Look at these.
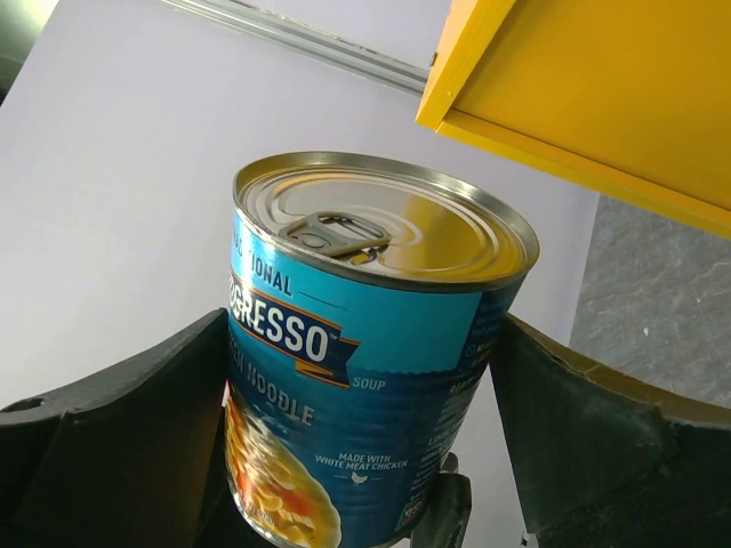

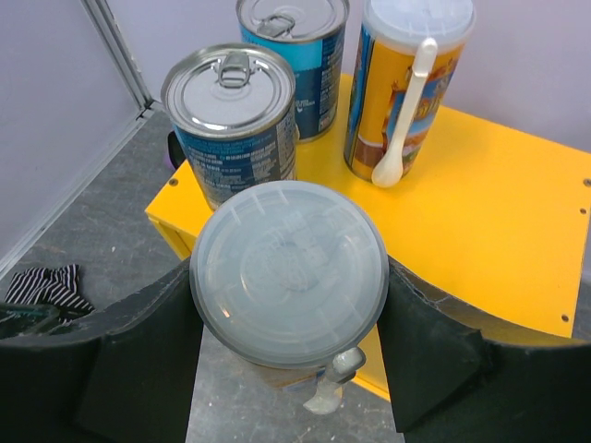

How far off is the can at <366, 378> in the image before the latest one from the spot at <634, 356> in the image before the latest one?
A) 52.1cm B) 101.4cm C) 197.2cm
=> A
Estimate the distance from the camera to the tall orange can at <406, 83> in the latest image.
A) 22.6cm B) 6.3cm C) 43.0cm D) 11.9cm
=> A
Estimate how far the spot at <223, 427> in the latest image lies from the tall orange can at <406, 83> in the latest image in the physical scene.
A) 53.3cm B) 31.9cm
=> A
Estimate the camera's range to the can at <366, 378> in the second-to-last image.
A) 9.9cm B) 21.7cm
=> A
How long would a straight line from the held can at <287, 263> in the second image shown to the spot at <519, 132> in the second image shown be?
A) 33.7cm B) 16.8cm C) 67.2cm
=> A
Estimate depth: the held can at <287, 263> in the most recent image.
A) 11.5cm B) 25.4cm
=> A
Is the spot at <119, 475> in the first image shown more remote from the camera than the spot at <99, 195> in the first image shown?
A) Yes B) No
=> B
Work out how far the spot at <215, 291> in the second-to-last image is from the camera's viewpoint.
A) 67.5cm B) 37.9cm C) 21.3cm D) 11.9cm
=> A
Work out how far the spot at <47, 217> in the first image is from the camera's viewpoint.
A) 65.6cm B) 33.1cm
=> A
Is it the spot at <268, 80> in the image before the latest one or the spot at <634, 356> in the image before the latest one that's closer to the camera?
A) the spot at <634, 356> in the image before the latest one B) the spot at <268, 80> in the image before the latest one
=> A
